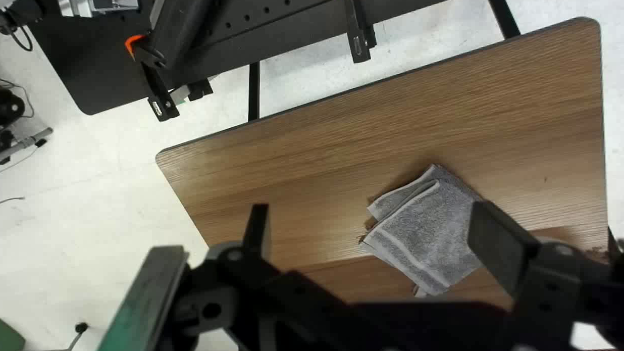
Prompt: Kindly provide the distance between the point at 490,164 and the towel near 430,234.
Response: 13.9 centimeters

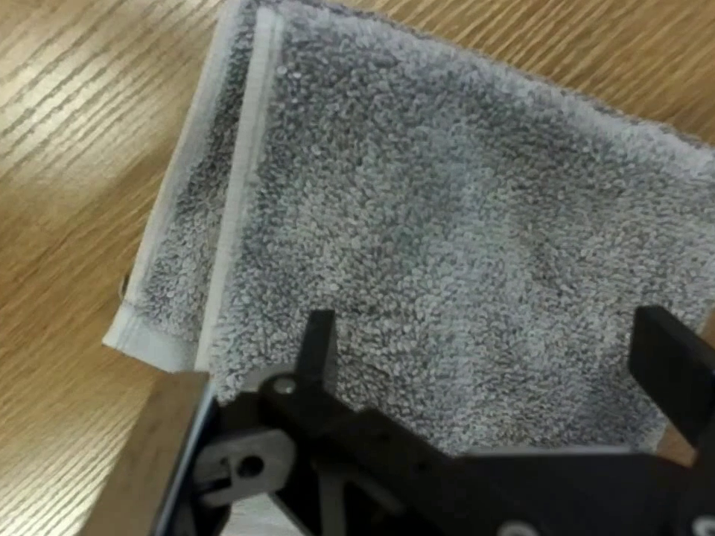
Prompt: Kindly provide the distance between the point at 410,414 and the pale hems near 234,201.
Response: 9.5 centimeters

